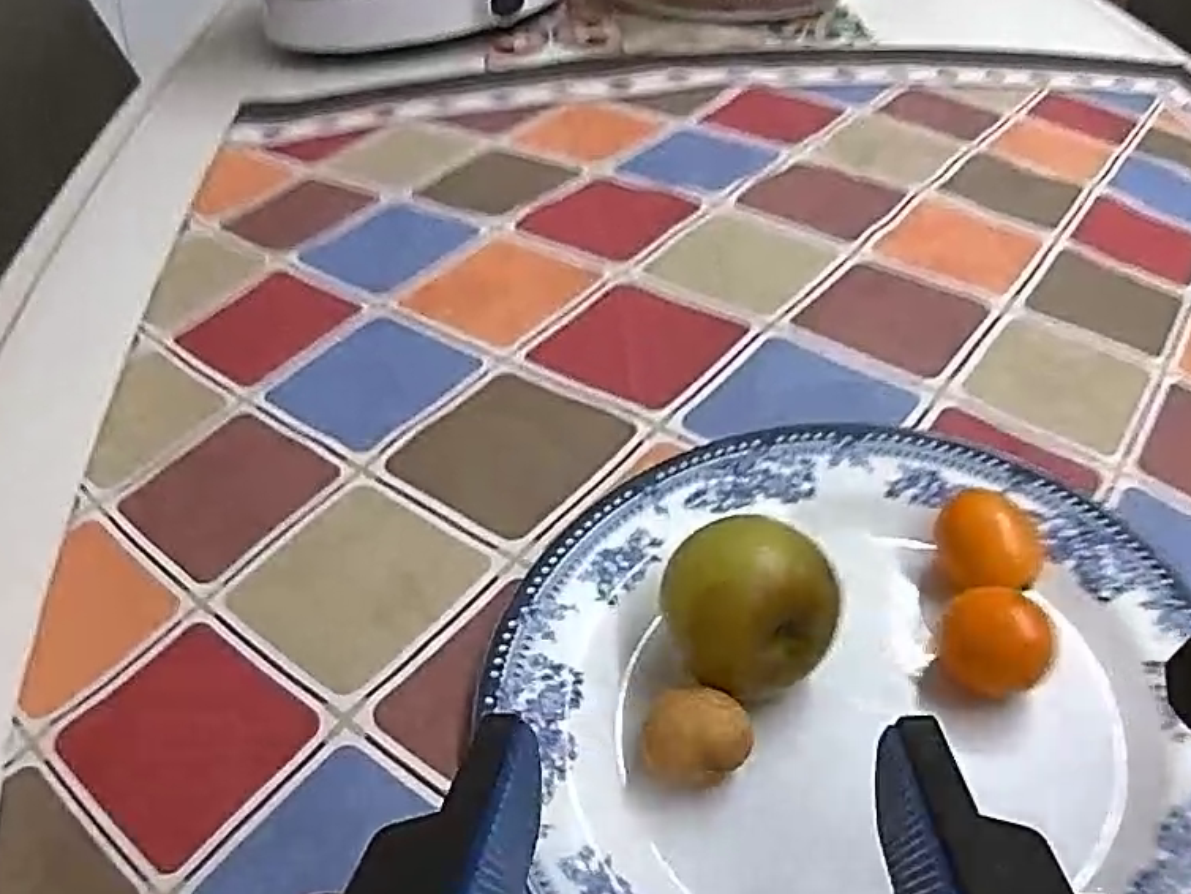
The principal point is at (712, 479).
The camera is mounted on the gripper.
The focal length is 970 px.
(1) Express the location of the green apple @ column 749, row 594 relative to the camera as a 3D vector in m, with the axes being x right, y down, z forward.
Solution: [0.010, 0.025, 0.244]
